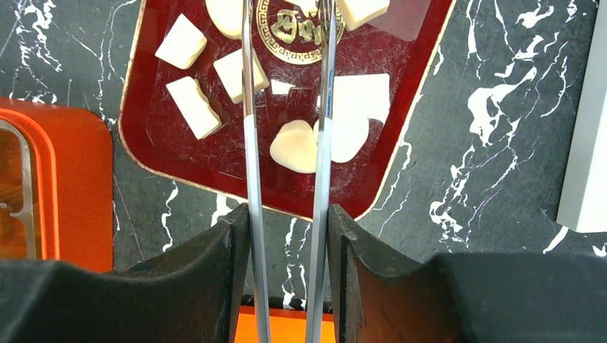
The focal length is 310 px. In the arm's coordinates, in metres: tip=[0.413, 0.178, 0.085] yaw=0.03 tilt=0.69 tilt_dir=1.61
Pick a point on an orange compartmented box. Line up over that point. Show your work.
Orange compartmented box: at (56, 138)
Spot straight below the gripper: (291, 182)
Gap right in the image ≈ -0.121 m
Gap up in the image ≈ 0.034 m
Image right, in the arm's axes = (cos(yaw), sin(yaw)) = (cos(0.03), sin(0.03)) = (1.000, 0.030)
Image up, in the arm's axes = (-sin(yaw), cos(yaw)) = (-0.030, 1.000)
Move = gap right * image right + gap up * image up = -0.121 * (1.000, 0.030) + 0.034 * (-0.030, 1.000) = (-0.122, 0.030) m
Goal = tip + move = (0.413, 0.178) + (-0.122, 0.030) = (0.291, 0.208) m
Distance to move = sqrt((-0.122)^2 + 0.030^2) = 0.126 m
Lined up before moving (within 0.02 m)? 0.126 >= 0.02, so no
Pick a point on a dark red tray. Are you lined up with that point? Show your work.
Dark red tray: at (391, 46)
Spot straight below the gripper: (291, 182)
Gap right in the image ≈ 0.064 m
Gap up in the image ≈ 0.088 m
Image right, in the arm's axes = (cos(yaw), sin(yaw)) = (cos(0.03), sin(0.03)) = (1.000, 0.030)
Image up, in the arm's axes = (-sin(yaw), cos(yaw)) = (-0.030, 1.000)
Move = gap right * image right + gap up * image up = 0.064 * (1.000, 0.030) + 0.088 * (-0.030, 1.000) = (0.061, 0.090) m
Goal = tip + move = (0.413, 0.178) + (0.061, 0.090) = (0.474, 0.268) m
Distance to move = sqrt(0.061^2 + 0.090^2) = 0.109 m
Lined up (within 0.02 m)? 0.109 >= 0.02, so no
